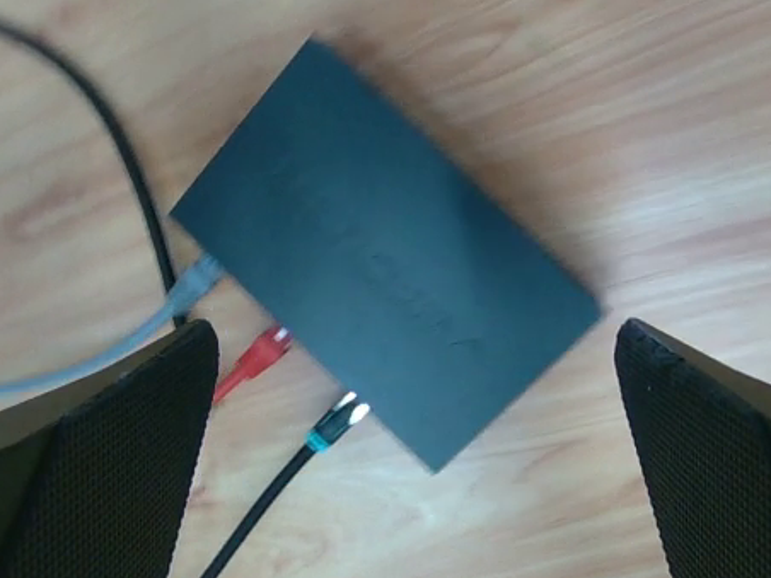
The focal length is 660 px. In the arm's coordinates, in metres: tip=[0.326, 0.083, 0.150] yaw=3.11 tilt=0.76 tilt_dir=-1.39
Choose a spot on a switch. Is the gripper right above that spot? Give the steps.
Switch: at (379, 248)
Going straight down, the gripper lands at: (476, 269)
Offset right in the image ≈ -0.039 m
Offset up in the image ≈ 0.007 m
Image right, in the arm's axes = (cos(yaw), sin(yaw)) = (cos(3.11), sin(3.11)) = (-1.000, 0.032)
Image up, in the arm's axes = (-sin(yaw), cos(yaw)) = (-0.032, -1.000)
Move = offset right × image right + offset up × image up = -0.039 × (-1.000, 0.032) + 0.007 × (-0.032, -1.000) = (0.039, -0.008) m
Target = tip + move = (0.326, 0.083) + (0.039, -0.008) = (0.365, 0.075) m
Length of the move = √(0.039² + (-0.008)²) = 0.040 m
Lined up (within 0.02 m)? 0.040 ≥ 0.02, so no
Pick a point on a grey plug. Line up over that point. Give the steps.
Grey plug: at (193, 283)
Going straight down, the gripper lands at: (476, 269)
Offset right in the image ≈ -0.127 m
Offset up in the image ≈ -0.013 m
Image right, in the arm's axes = (cos(yaw), sin(yaw)) = (cos(3.11), sin(3.11)) = (-1.000, 0.032)
Image up, in the arm's axes = (-sin(yaw), cos(yaw)) = (-0.032, -1.000)
Move = offset right × image right + offset up × image up = -0.127 × (-1.000, 0.032) + (-0.013) × (-0.032, -1.000) = (0.127, 0.009) m
Target = tip + move = (0.326, 0.083) + (0.127, 0.009) = (0.453, 0.092) m
Length of the move = √(0.127² + 0.009²) = 0.127 m
Lined up already (within 0.02 m)? 0.127 ≥ 0.02, so no
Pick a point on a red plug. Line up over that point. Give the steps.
Red plug: at (261, 352)
Going straight down, the gripper lands at: (476, 269)
Offset right in the image ≈ -0.095 m
Offset up in the image ≈ -0.041 m
Image right, in the arm's axes = (cos(yaw), sin(yaw)) = (cos(3.11), sin(3.11)) = (-1.000, 0.032)
Image up, in the arm's axes = (-sin(yaw), cos(yaw)) = (-0.032, -1.000)
Move = offset right × image right + offset up × image up = -0.095 × (-1.000, 0.032) + (-0.041) × (-0.032, -1.000) = (0.096, 0.038) m
Target = tip + move = (0.326, 0.083) + (0.096, 0.038) = (0.422, 0.121) m
Length of the move = √(0.096² + 0.038²) = 0.103 m
Lined up already (within 0.02 m)? 0.103 ≥ 0.02, so no
